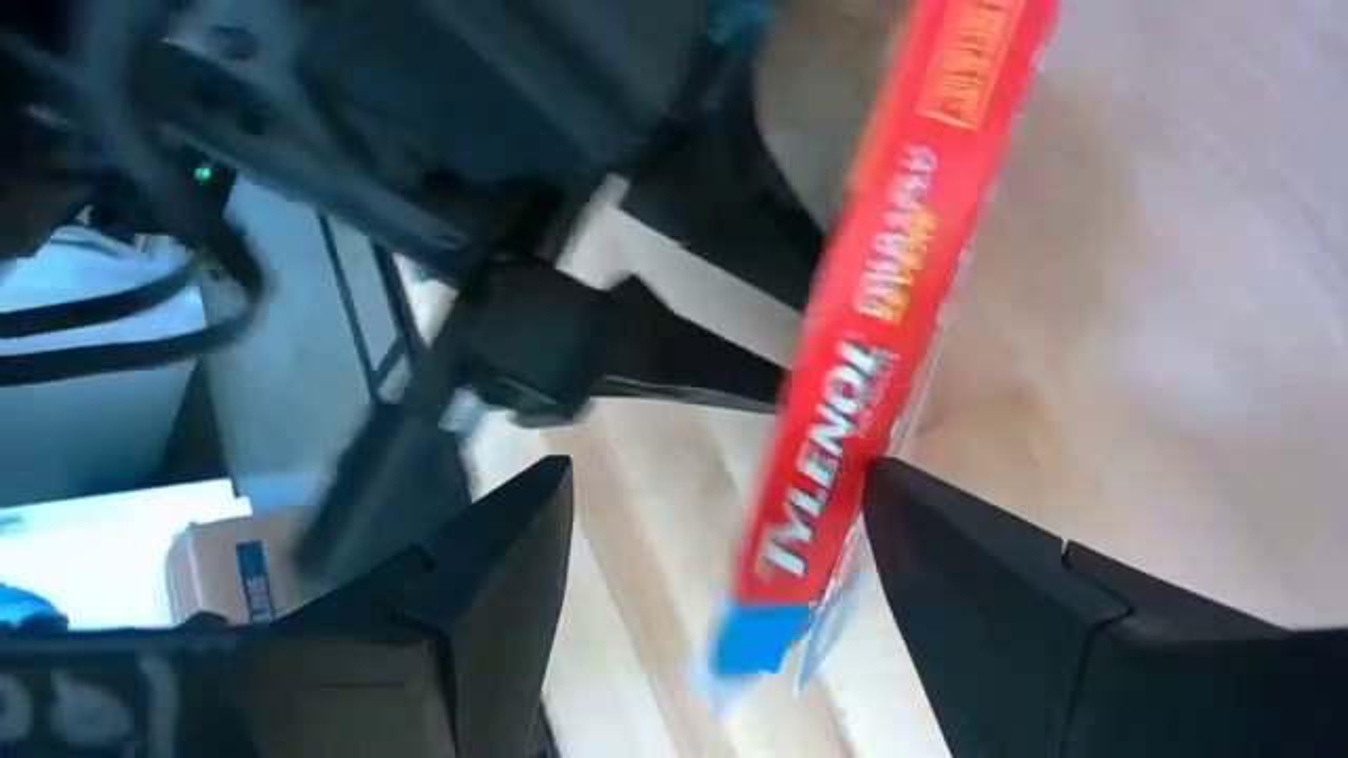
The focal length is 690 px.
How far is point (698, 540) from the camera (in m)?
0.223
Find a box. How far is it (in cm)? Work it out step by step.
Location: (885, 361)
Endpoints: (808, 309), (926, 353)
Size in pixels = √((926 − 808)² + (353 − 309)²) = 126 px
Actual size ≈ 1.9 cm
Depth = focal length × actual size ÷ size in pixels = 690 × 1.9 ÷ 126 = 10.4 cm
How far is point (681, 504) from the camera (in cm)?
22.7
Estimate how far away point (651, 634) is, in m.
0.239
